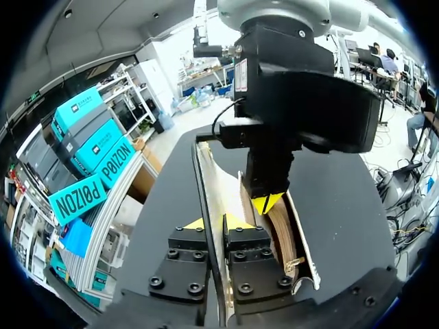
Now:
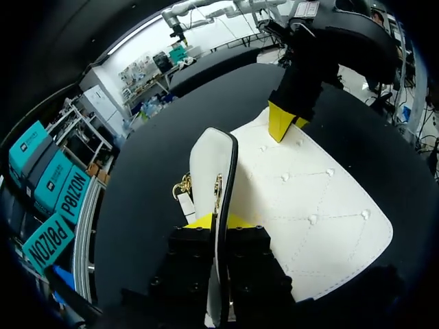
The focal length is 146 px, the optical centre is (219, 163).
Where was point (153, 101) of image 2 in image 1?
[206, 90]
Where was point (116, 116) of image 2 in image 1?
[167, 93]
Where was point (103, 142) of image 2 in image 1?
[148, 114]
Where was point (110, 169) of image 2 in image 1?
[148, 140]
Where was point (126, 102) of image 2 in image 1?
[180, 82]
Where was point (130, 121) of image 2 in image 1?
[180, 101]
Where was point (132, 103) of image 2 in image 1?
[185, 85]
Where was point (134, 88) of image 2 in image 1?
[190, 72]
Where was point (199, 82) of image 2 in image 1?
hidden
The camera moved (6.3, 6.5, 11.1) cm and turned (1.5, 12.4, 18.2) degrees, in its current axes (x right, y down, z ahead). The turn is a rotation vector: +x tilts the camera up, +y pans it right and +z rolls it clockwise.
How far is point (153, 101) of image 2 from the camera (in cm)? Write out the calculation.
In image 1: (206, 90)
Lens distortion: too large to triangulate
Depth by eye ~ 345.3 cm
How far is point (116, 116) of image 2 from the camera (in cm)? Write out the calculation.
In image 1: (167, 93)
Lens distortion: too large to triangulate
Depth by eye ~ 343.5 cm
